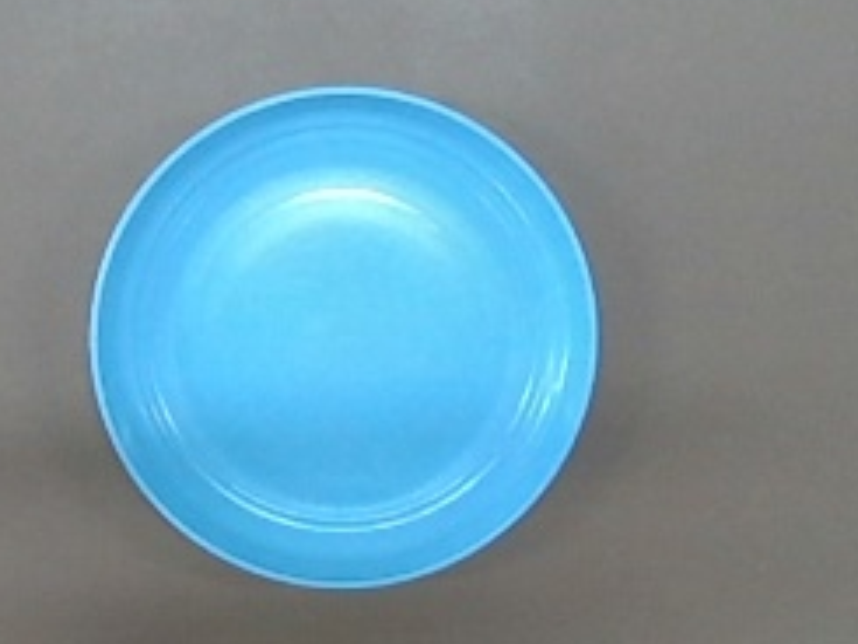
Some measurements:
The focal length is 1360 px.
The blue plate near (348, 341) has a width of 19.6 cm.
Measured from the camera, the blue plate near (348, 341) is 54.4 cm away.
